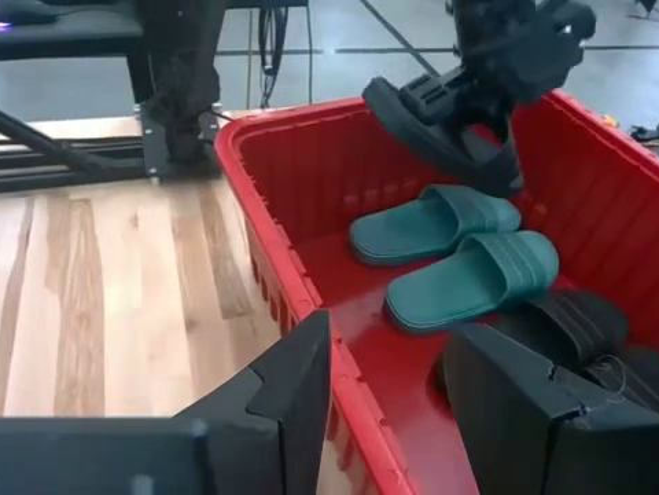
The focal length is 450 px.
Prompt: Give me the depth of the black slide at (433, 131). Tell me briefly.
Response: Approximately 41.3 cm.

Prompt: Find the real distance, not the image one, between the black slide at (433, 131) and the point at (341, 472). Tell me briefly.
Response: Somewhere around 34.1 cm.

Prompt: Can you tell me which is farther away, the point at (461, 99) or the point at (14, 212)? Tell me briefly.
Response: Farther: the point at (14, 212)

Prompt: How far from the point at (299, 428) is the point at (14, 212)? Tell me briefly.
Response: Approximately 70.5 cm.

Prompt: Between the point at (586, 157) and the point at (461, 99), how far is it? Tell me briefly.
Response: ~22.6 cm

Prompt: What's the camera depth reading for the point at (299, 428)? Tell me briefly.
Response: About 6.7 cm.

